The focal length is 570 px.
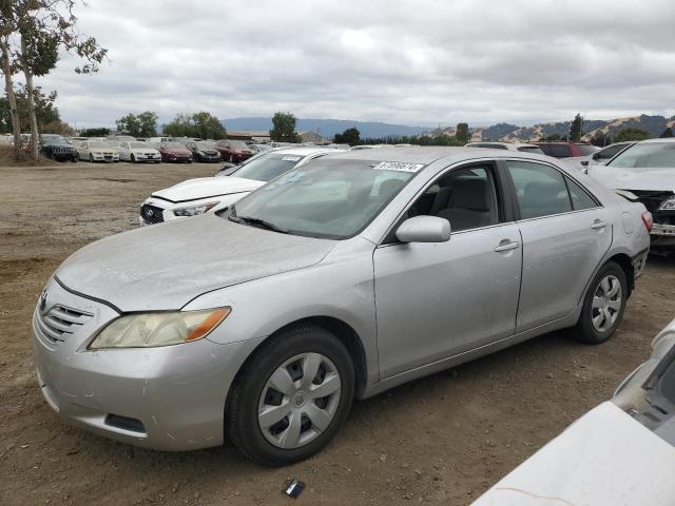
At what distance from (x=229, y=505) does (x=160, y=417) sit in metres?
0.52

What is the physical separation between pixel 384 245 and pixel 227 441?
1296mm

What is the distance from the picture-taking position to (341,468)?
9.35 ft

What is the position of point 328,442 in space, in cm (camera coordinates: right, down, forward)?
(-5, 99, 299)

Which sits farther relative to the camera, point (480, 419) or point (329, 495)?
point (480, 419)

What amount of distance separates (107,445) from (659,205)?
7.02m

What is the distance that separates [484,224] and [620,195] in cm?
235

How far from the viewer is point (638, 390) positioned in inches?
71.9

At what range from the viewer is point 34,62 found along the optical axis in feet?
89.1

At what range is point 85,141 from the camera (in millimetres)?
35219

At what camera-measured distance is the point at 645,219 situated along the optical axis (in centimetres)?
480

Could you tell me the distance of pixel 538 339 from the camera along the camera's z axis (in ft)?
15.3

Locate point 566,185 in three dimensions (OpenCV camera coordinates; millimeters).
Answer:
(1738, -515, 4309)

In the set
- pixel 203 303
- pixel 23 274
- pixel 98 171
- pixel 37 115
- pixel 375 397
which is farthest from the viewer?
pixel 37 115

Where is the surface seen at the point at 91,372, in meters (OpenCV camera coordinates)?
(-1.07, 0.52, 2.47)

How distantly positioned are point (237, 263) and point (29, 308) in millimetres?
3247

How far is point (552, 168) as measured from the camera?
4285 mm

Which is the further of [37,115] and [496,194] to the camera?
[37,115]

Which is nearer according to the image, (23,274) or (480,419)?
(480,419)

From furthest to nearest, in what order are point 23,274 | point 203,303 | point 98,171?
1. point 98,171
2. point 23,274
3. point 203,303

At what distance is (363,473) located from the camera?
9.23ft

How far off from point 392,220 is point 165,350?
1.42 m

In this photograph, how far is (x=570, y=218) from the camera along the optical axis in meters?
4.15
